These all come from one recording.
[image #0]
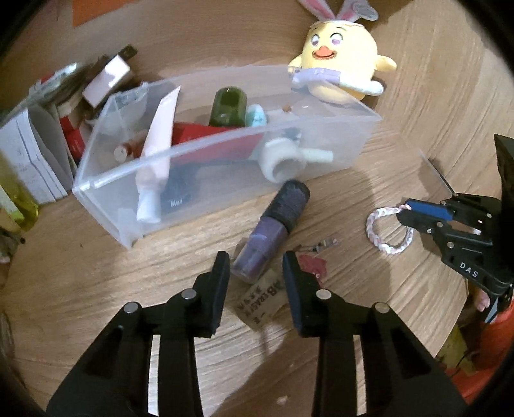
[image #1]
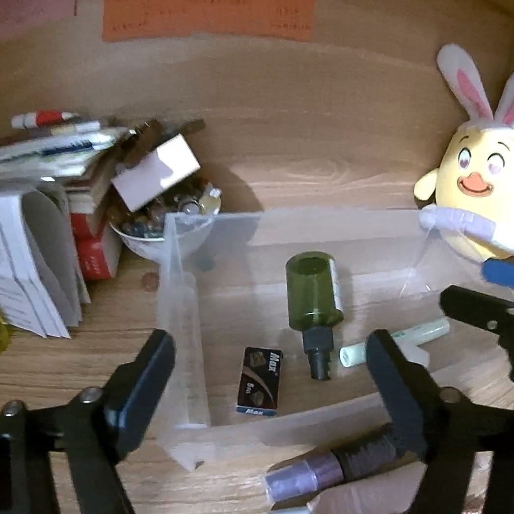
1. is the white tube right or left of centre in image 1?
right
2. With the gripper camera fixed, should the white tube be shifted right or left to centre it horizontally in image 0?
right
